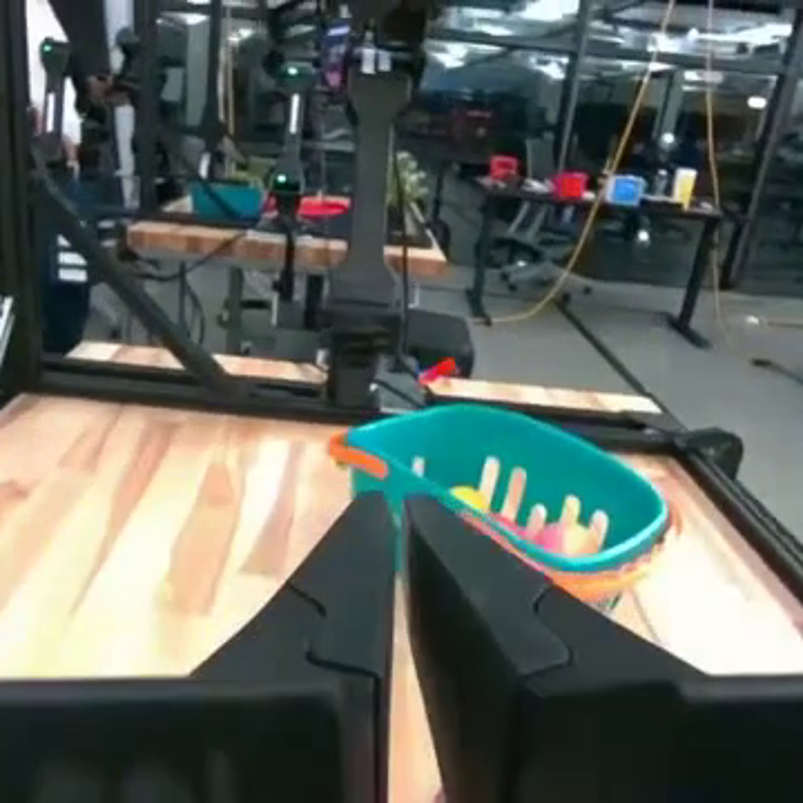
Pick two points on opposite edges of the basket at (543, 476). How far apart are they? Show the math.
Physical size ≈ 23.0 cm
Opposite edges: (375, 423), (652, 552)
Size in the image = sqrt((652 - 375)^2 + (552 - 423)^2) = 306 px
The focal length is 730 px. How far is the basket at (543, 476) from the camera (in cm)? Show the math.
Distance from the camera = focal length * physical size / size in the image = 730 * 23.0 / 306 = 54.9 cm
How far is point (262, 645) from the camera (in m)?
0.062
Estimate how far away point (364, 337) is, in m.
0.761
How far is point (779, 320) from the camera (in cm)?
497.8
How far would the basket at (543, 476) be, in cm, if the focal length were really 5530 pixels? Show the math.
Distance from the camera = focal length * physical size / size in the image = 5530 * 23.0 / 306 = 415.7 cm
